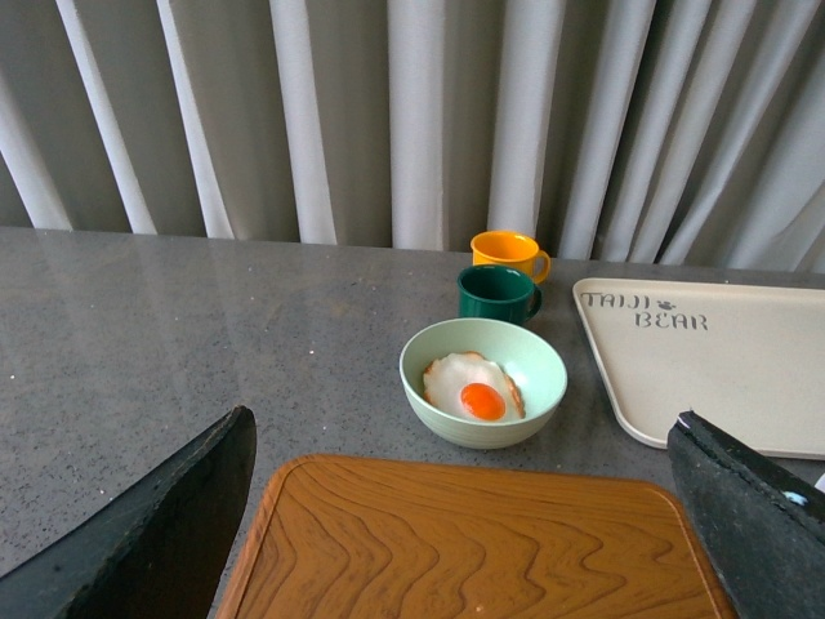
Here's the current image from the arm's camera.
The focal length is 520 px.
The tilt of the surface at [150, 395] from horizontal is 0 degrees.
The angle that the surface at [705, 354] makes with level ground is 1 degree.
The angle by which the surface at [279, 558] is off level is 1 degree.
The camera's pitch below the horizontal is 32 degrees.
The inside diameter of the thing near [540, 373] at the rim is 12.9 centimetres.
